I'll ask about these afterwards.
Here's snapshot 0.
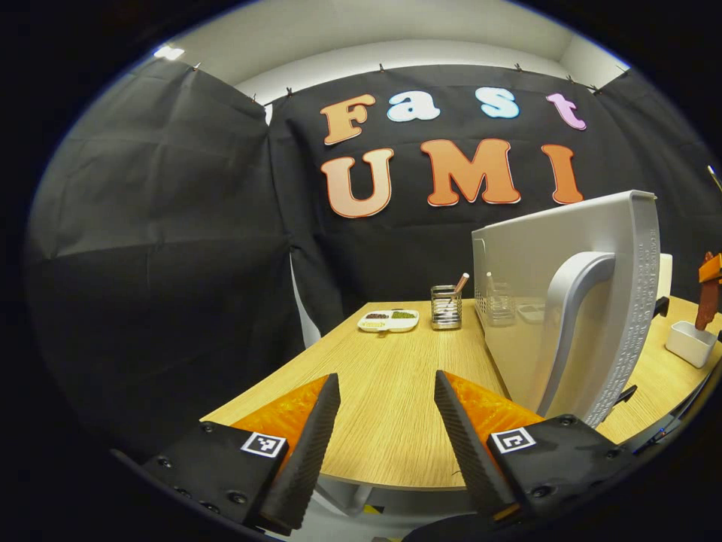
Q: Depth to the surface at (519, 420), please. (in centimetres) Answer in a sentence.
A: Along the camera's viewing axis, the surface at (519, 420) is 7.0 centimetres out.
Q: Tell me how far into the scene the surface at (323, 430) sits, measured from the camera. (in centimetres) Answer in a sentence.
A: In camera coordinates, the surface at (323, 430) has a depth of 9.2 centimetres.
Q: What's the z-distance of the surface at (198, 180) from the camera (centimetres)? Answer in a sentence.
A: Seen from the camera, the surface at (198, 180) lies at a depth of 63.6 centimetres.
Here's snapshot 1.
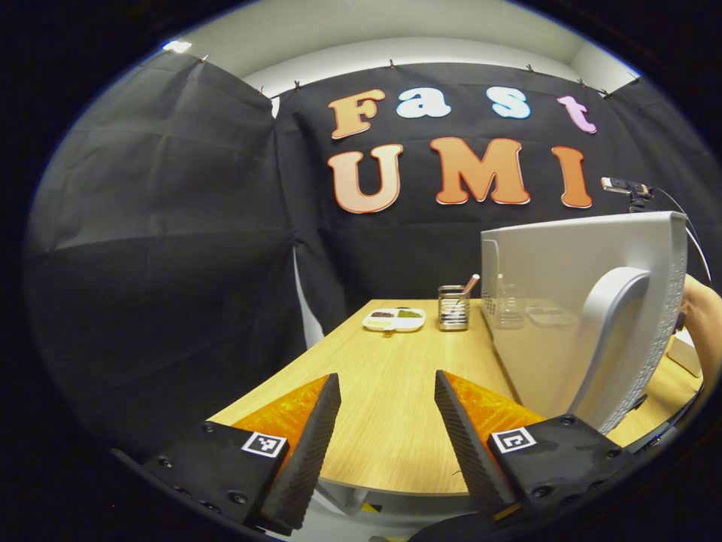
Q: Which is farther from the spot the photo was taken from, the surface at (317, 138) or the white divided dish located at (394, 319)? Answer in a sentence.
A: Seen from the camera, of the surface at (317, 138) and the white divided dish located at (394, 319) the further one is the surface at (317, 138).
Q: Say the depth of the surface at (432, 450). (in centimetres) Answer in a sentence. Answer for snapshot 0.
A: Along the camera's viewing axis, the surface at (432, 450) is 17.1 centimetres out.
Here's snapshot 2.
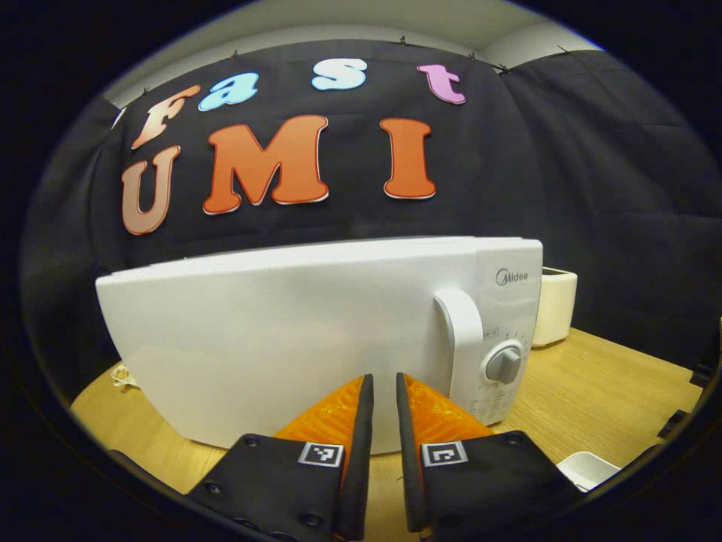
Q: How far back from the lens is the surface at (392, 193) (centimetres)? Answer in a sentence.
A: From where the picture was taken, the surface at (392, 193) is about 63.4 centimetres away.
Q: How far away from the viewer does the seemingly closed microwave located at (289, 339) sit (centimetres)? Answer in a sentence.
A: The camera is separated from the seemingly closed microwave located at (289, 339) by 14.3 centimetres.
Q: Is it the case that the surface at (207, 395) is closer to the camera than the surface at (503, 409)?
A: Yes
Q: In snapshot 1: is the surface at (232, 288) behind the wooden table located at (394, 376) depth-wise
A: Yes
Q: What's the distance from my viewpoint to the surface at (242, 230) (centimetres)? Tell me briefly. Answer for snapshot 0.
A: The scene depth at the surface at (242, 230) is 80.9 centimetres.
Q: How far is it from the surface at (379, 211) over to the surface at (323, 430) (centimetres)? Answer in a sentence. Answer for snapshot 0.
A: A straight line from the surface at (379, 211) to the surface at (323, 430) would be 92.4 centimetres long.
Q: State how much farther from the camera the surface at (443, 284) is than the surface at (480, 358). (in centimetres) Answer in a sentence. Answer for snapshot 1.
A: The camera's distance to the surface at (443, 284) is greater than its distance to the surface at (480, 358) by 52.9 centimetres.
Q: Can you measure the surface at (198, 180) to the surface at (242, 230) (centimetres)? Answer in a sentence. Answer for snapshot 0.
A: The surface at (242, 230) lies at a distance from the surface at (198, 180) of about 28.0 centimetres.
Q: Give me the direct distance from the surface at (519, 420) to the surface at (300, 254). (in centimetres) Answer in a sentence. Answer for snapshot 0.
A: From the surface at (519, 420) to the surface at (300, 254) it is 107.3 centimetres.
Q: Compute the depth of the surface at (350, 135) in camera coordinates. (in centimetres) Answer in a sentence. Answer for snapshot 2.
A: The camera sees the surface at (350, 135) at a depth of 60.1 centimetres.
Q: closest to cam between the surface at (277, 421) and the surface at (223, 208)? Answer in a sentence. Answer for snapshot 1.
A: Comparing the surface at (277, 421) with the surface at (223, 208), the nearer to the camera is the surface at (277, 421).
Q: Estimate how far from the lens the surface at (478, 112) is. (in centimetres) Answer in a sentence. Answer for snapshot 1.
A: From the lens, the surface at (478, 112) is about 71.7 centimetres away.
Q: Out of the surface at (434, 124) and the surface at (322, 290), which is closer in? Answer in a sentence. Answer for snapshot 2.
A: The nearer to the camera, of the surface at (434, 124) and the surface at (322, 290), is the surface at (322, 290).
